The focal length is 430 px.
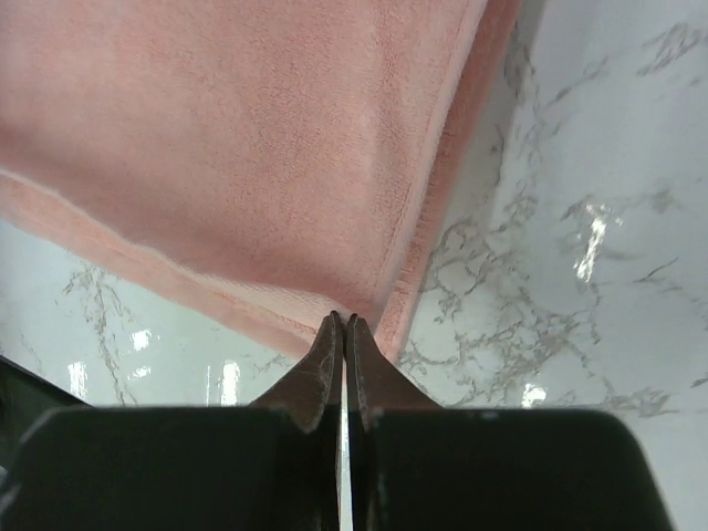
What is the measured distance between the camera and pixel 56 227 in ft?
0.989

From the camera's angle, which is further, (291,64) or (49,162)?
(49,162)

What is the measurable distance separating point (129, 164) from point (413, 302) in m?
0.178

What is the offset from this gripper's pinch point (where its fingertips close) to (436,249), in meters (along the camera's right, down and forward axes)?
(0.041, -0.029, 0.051)

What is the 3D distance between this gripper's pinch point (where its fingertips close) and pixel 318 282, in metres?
0.067

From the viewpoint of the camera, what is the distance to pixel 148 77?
0.749 feet

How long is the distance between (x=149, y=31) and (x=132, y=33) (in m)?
0.013

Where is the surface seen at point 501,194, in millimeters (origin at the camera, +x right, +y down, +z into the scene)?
(63, -31, 183)

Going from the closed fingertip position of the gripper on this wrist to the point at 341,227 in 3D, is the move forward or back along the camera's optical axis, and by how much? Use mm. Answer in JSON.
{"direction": "forward", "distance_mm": 54}

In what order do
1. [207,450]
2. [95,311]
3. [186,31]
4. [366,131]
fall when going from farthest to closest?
[95,311], [186,31], [366,131], [207,450]

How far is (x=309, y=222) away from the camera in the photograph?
0.209 meters

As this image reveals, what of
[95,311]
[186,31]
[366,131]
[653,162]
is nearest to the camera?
[653,162]

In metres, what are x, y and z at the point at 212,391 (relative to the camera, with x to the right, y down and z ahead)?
(-0.092, 0.082, 0.284)

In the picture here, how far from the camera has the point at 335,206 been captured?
20.2 centimetres

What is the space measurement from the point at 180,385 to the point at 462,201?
22.6 cm

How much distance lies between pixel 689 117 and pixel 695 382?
101mm

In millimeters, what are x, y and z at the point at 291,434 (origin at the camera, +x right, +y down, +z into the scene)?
(-6, 16, 41)

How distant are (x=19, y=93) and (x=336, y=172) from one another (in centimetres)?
22.5

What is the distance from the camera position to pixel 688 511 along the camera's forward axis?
0.595ft

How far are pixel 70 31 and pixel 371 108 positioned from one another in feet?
0.622

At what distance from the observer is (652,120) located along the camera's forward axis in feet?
0.511

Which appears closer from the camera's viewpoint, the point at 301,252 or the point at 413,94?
the point at 413,94

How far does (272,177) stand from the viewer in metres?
0.212

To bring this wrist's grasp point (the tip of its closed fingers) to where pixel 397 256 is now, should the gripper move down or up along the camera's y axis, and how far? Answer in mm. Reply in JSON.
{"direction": "up", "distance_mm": 25}

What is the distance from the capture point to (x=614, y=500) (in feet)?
0.098

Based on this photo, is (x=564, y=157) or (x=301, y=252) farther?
(x=301, y=252)

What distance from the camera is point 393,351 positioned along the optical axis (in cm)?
22.0
